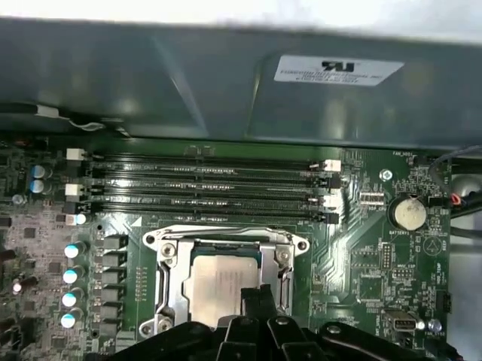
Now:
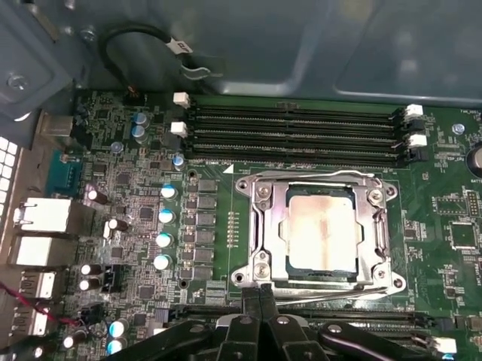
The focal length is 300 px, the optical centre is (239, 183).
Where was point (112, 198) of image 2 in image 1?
[20, 253]
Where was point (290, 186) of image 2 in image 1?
[195, 245]
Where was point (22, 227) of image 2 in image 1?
out of view
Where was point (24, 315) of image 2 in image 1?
out of view
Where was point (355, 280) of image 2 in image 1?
hidden
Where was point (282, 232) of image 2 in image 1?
[185, 291]
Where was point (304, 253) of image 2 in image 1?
[206, 310]
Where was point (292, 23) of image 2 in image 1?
[165, 105]
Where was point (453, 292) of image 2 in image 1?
hidden
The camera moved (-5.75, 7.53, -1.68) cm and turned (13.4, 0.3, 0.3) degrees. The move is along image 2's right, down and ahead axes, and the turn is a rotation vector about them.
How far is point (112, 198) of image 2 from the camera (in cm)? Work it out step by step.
Same point in image 1: (20, 253)
Lens distortion: small
Without the rotation = (20, 253) rotated by (-13.4, -0.3, -0.3) degrees = (-2, 335)
Disparity in y = 335 − 198 = 137 px
Pixels from centre = 335 − 183 = 152 px
Depth = (focal length × move down − pixels from centre × move ahead) / disparity = (300 × 7.53 − 152 × (-1.68)) / 137 = (2259 − (-255.36)) / 137 = 2514.36 / 137 = 18.4 cm
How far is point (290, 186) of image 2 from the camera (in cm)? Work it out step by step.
Same point in image 1: (195, 245)
Lens distortion: small
Without the rotation = (195, 245) rotated by (-13.4, -0.3, -0.3) degrees = (190, 324)
Disparity in y = 324 − 186 = 138 px
Pixels from centre = 324 − 183 = 141 px
Depth = (focal length × move down − pixels from centre × move ahead) / disparity = (300 × 7.53 − 141 × (-1.68)) / 138 = (2259 − (-236.88)) / 138 = 2495.88 / 138 = 18.1 cm
